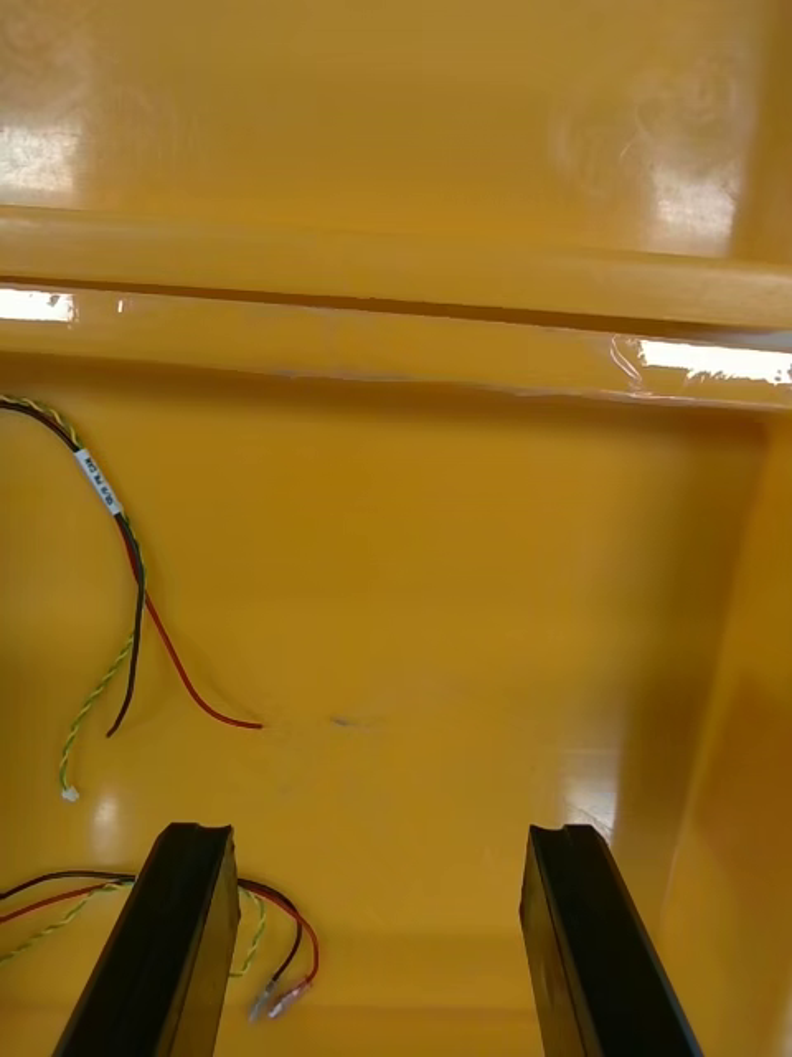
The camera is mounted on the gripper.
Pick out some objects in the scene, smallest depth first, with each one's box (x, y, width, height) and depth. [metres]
- yellow plastic bin: [0, 0, 792, 1057], 0.157 m
- multicolored wire harness: [0, 393, 262, 408], 0.215 m
- multicolored wire harness: [0, 870, 320, 151], 0.276 m

